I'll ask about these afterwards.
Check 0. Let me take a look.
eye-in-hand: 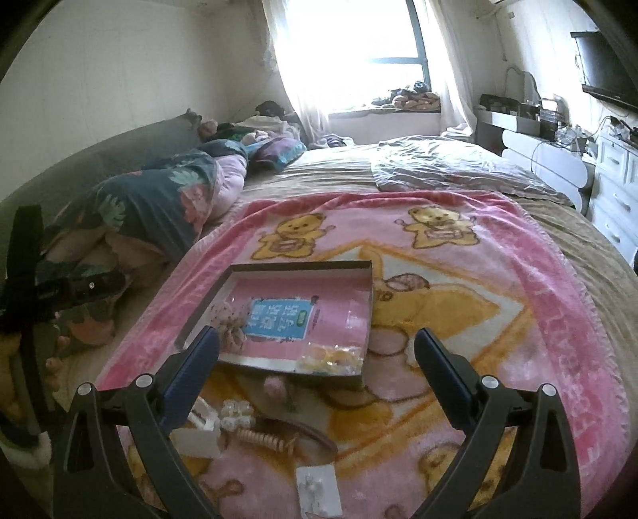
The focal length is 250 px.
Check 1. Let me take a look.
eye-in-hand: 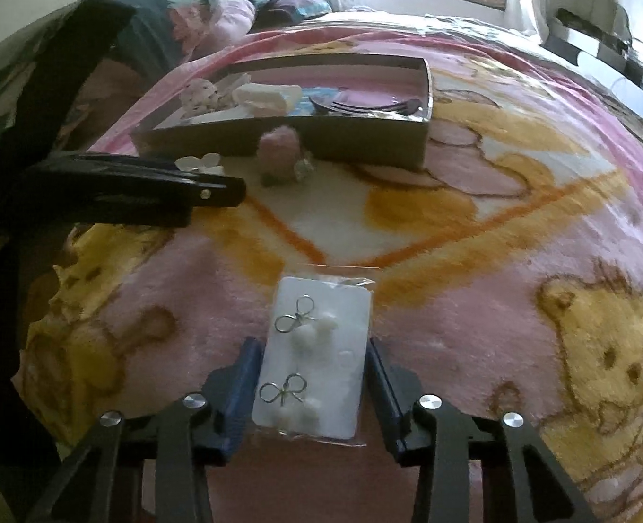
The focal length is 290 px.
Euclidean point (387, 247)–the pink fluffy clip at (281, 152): 0.095 m.
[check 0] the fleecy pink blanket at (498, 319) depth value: 0.297 m.
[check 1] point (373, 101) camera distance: 0.280 m.
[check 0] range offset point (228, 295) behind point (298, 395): 0.201 m.
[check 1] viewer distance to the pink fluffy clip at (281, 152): 0.183 m.
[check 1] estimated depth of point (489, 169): 0.202 m.
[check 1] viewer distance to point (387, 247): 0.153 m.
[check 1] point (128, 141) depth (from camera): 0.348 m.
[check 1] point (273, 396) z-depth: 0.101 m.
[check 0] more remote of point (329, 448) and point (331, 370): Point (331, 370).
